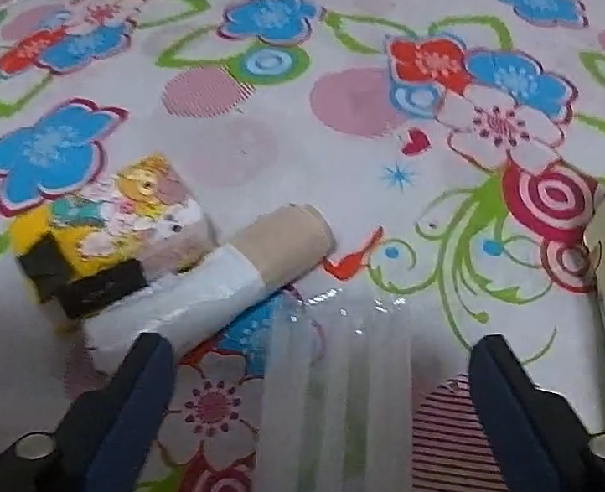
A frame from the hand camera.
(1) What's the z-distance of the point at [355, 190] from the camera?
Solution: 22.6cm
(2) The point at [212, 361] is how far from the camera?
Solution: 17.7cm
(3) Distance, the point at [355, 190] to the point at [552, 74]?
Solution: 16.9cm
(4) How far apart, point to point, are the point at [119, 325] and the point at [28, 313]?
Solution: 5.7cm
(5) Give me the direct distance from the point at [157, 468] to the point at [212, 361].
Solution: 4.3cm
